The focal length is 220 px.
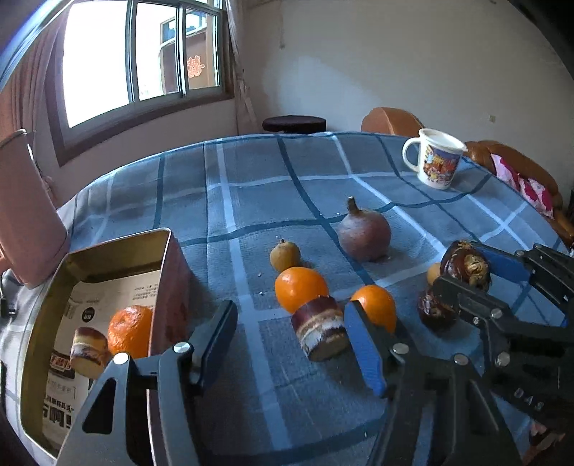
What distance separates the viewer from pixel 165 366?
60mm

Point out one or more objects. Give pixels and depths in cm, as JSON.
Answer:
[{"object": "metal tin", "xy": [118, 251], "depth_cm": 16.5}, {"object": "small brown fruit", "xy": [285, 255], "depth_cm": 18.1}, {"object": "purplish round fruit", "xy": [364, 235], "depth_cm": 17.8}, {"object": "dark stool", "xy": [294, 124], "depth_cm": 176.5}, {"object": "printed white mug", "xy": [436, 161], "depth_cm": 30.3}]

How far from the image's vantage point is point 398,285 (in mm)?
175

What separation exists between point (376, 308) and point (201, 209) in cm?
23.5

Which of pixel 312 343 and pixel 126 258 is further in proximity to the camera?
pixel 126 258

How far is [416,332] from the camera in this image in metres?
0.139

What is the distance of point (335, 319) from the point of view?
0.121 m

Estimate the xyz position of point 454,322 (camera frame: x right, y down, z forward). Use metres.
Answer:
(0.139, 0.063, 0.138)

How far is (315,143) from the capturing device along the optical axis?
0.356 m

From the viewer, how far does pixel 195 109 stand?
1.400m

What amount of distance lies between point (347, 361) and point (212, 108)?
2.103 meters

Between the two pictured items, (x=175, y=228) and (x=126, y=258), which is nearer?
(x=126, y=258)

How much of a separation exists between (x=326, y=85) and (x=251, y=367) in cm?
252.0

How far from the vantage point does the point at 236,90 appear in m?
1.819

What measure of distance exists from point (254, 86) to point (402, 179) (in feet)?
7.988

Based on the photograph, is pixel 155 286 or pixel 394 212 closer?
pixel 155 286

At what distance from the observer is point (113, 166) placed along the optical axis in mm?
843

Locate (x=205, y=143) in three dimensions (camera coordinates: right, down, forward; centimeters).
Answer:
(-14.4, -17.8, 32.9)
